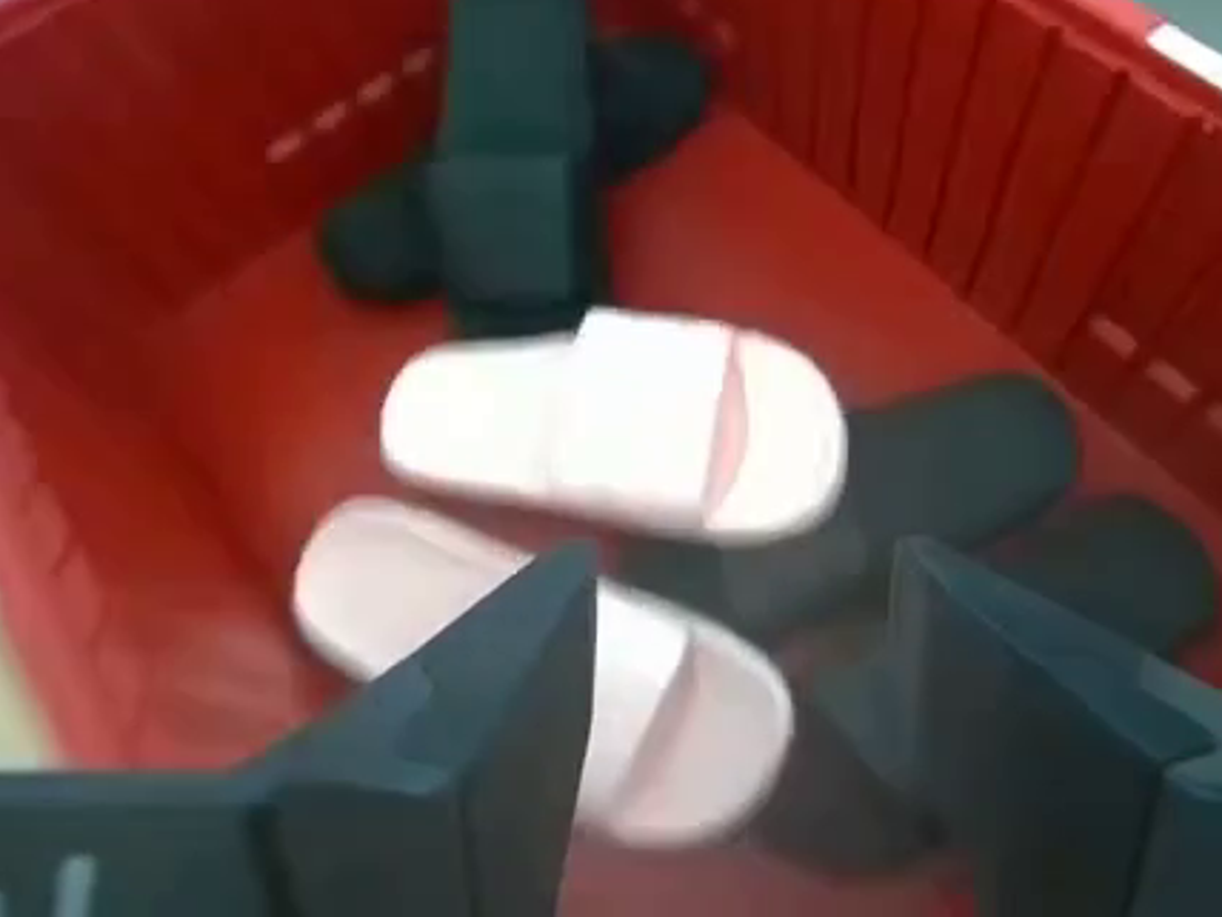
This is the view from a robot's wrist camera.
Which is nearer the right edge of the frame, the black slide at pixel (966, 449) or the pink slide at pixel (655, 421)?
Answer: The black slide.
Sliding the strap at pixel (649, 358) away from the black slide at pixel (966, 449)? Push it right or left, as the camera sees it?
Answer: Left.
